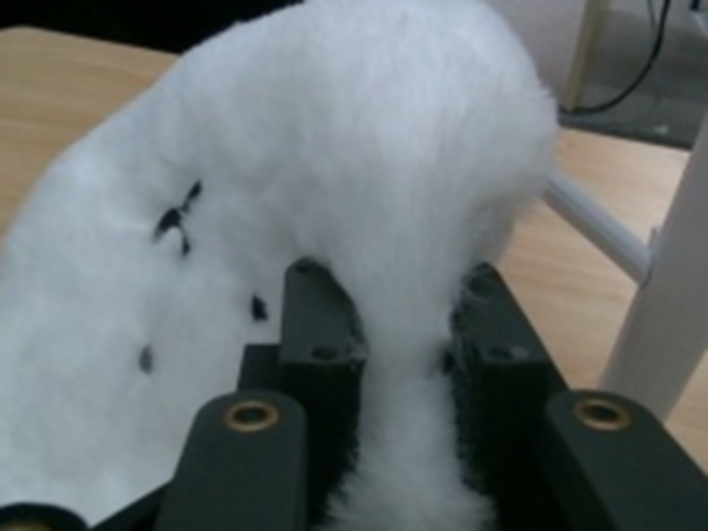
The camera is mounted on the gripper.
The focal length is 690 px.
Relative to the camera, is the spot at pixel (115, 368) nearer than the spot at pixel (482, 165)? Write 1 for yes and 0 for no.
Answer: 0
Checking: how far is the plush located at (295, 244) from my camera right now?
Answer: 4.2 in.
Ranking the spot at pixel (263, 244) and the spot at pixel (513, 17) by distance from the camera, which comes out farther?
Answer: The spot at pixel (513, 17).
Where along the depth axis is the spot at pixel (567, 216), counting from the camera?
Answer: 6.4 in.
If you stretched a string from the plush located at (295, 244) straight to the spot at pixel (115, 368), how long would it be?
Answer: 1.8 in.
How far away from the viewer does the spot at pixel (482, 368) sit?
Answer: 3.1 in.
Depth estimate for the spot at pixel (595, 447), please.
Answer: 2.7 in.
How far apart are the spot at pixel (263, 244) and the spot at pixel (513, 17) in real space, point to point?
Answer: 72.9 in.
